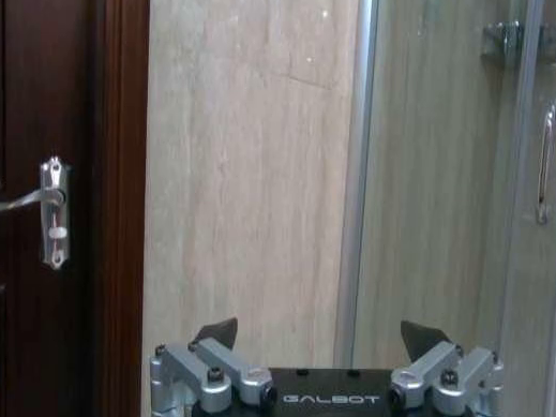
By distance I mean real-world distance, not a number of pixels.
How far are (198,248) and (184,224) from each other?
4.2 centimetres

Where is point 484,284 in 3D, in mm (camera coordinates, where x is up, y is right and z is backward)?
(-104, 376, -607)

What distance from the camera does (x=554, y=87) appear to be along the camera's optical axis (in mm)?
534

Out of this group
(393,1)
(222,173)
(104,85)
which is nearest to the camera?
(104,85)

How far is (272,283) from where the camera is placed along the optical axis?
0.739 meters

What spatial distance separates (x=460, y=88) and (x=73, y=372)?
790 millimetres

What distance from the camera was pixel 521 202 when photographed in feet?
1.835

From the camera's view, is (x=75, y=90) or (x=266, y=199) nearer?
(x=75, y=90)

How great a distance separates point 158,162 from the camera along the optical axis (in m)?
0.592

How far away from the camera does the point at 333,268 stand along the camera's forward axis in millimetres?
838

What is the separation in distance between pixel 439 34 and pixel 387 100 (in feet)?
0.493

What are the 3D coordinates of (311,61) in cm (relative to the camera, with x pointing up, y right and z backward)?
(23.9, 7.4, -76.2)

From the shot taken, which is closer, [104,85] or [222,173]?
[104,85]

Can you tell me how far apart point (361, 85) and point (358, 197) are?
20.2 centimetres

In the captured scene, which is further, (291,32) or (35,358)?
(291,32)

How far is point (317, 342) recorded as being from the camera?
828mm

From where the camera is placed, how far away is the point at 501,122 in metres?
0.589

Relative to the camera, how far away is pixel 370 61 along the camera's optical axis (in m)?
0.820

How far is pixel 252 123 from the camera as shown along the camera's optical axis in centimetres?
68.7

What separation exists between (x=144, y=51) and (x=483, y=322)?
2.192ft

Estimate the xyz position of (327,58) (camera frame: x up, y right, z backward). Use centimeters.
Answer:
(25.4, 11.3, -78.7)

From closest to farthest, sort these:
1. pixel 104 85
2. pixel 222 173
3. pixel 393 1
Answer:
pixel 104 85, pixel 222 173, pixel 393 1

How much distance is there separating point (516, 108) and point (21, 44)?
2.594 ft
